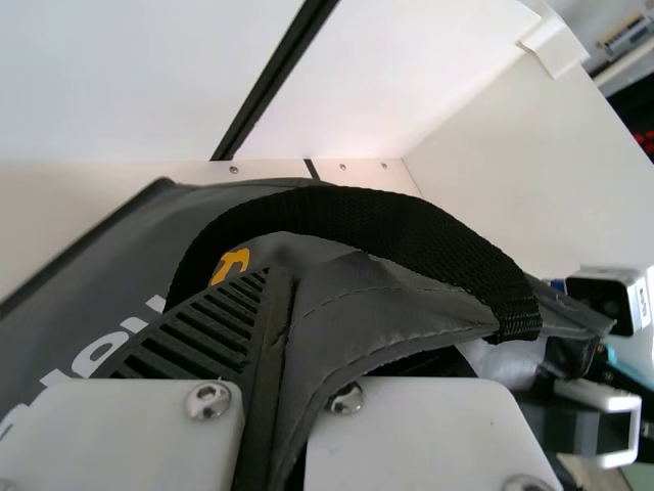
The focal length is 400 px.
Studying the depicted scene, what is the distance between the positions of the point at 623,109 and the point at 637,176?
0.975 m

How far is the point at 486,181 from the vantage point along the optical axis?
2.697 ft

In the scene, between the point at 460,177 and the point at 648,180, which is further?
the point at 460,177

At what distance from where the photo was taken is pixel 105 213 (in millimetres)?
490

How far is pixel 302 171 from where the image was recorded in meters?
0.743

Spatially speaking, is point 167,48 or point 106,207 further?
point 106,207

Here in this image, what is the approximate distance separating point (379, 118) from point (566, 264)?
1.454 feet

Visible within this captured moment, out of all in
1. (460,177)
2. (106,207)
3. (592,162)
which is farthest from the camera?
(460,177)

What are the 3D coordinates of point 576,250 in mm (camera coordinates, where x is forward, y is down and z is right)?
(725, 20, 458)

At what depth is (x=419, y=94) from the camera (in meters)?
0.724

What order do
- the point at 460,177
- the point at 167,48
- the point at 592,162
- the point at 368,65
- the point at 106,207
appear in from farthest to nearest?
1. the point at 460,177
2. the point at 592,162
3. the point at 368,65
4. the point at 106,207
5. the point at 167,48

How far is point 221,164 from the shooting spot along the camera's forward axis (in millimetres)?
637

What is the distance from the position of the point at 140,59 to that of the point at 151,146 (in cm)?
15.0

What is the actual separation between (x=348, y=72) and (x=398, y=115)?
20.9 centimetres

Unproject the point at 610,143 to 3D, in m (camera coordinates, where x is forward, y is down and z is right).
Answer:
(0.685, -0.166, 0.492)

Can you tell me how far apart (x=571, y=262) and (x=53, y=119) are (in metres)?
0.826

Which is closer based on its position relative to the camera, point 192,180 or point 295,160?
point 192,180

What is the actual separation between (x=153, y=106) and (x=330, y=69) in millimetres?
240

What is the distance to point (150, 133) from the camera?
511mm

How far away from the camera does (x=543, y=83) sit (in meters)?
0.745

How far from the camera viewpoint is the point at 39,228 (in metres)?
0.439

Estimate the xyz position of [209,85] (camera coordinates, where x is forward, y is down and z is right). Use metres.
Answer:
(0.481, -0.186, -0.142)

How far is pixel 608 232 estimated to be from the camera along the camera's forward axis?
2.264 feet
